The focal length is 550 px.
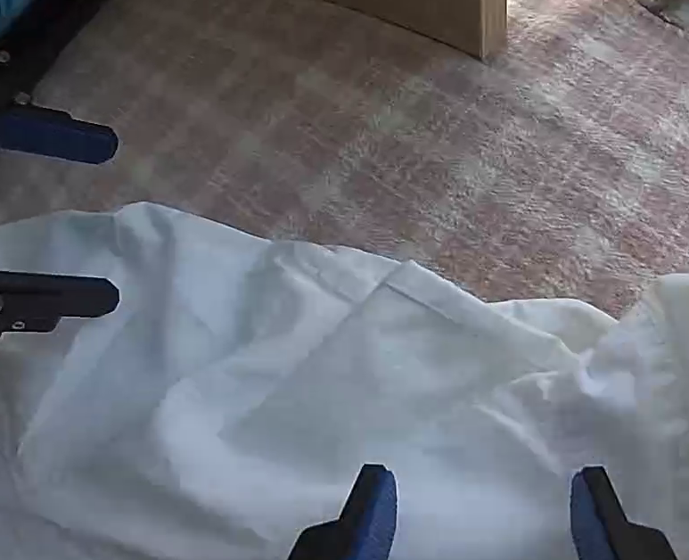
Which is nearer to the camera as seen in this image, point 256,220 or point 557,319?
point 557,319

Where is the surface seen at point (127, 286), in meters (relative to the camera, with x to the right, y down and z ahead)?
(-0.078, 0.001, 0.183)

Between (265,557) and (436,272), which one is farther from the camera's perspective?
(436,272)

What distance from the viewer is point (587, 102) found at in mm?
179

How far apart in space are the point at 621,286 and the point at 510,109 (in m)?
0.08

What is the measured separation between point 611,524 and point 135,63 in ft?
1.04

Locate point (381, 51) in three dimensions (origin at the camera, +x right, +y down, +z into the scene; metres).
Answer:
(0.012, -0.098, 0.221)

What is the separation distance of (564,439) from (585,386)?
1.4 cm

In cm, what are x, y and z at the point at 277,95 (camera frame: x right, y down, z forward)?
(-3.2, -8.0, 23.0)

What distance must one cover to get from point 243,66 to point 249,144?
5.3 cm

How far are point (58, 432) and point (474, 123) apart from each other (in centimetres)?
18.7

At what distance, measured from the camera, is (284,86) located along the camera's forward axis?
0.23m

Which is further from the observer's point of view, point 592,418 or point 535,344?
point 535,344

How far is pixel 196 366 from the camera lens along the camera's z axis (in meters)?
0.17

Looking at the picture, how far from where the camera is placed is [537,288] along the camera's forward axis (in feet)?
0.52

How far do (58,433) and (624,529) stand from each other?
180 millimetres

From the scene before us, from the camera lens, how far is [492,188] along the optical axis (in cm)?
17.8

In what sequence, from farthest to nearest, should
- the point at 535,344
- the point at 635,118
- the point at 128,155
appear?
the point at 128,155 > the point at 635,118 > the point at 535,344

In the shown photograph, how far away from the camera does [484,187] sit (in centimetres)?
17.9

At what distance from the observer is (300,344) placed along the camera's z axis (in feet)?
0.53

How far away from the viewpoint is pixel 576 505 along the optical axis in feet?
0.32

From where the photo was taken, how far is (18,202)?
0.923 ft

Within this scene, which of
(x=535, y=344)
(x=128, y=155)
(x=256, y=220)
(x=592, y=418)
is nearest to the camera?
(x=592, y=418)
